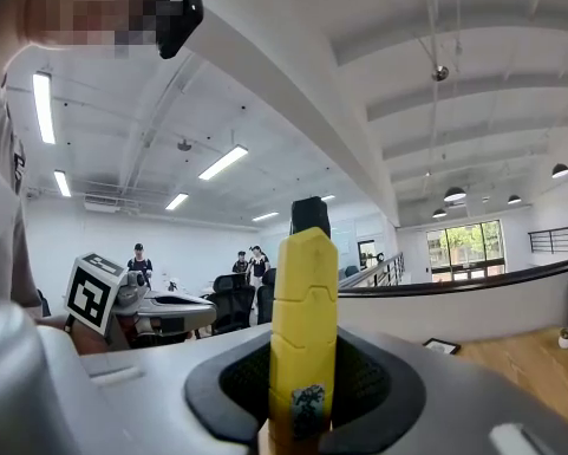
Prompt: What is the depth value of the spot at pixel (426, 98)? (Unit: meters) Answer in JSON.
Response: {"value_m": 2.16}

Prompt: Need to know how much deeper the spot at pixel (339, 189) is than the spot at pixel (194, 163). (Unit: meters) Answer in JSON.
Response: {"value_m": 1.61}

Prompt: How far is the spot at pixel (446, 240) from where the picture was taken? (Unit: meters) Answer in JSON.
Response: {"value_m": 4.79}

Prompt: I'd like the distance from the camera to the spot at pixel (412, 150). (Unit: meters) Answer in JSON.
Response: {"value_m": 3.54}

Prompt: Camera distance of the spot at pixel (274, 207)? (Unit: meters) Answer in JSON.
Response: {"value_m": 6.66}

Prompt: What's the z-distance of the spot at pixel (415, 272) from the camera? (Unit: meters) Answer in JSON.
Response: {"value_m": 5.32}

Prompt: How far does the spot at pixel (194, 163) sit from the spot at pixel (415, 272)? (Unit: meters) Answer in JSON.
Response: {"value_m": 7.72}

